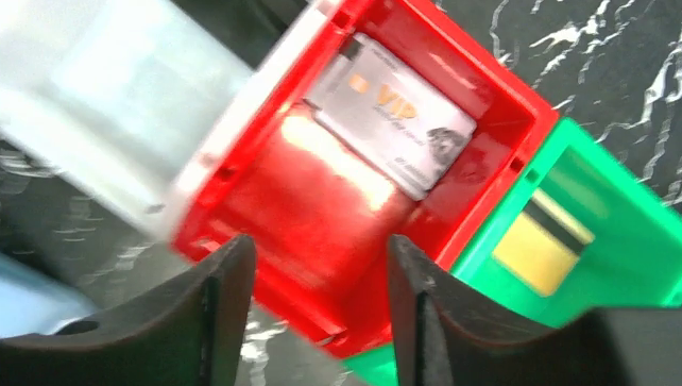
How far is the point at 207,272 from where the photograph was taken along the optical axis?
0.106 m

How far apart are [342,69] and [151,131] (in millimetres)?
123

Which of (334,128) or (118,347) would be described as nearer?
(118,347)

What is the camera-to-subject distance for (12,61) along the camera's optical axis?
0.228 metres

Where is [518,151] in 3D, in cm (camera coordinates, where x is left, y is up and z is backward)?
(-8.9, 2.1, -22.9)

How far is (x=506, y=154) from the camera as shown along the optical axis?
0.769 feet

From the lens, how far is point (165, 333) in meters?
0.072

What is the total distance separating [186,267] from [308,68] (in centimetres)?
15.6

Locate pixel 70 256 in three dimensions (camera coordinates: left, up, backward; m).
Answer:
(0.167, -0.039, -0.283)

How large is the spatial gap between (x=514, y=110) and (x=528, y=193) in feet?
0.145

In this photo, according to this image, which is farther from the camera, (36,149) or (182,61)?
(182,61)

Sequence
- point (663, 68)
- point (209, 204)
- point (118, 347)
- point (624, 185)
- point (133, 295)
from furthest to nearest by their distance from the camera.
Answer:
point (663, 68) → point (133, 295) → point (624, 185) → point (209, 204) → point (118, 347)

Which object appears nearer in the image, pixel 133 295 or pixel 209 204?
pixel 209 204

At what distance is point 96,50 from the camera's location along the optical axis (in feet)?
0.897

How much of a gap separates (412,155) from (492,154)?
0.183 feet

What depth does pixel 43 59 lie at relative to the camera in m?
0.248

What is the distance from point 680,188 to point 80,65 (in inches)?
16.33

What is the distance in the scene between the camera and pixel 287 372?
1.004 ft

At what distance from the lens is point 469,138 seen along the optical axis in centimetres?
29.4

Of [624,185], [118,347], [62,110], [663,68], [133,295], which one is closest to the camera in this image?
[118,347]

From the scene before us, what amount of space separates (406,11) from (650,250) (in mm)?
200

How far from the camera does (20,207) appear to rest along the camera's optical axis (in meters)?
0.276

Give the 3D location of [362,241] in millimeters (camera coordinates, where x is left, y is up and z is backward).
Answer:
(-14, -32, -303)
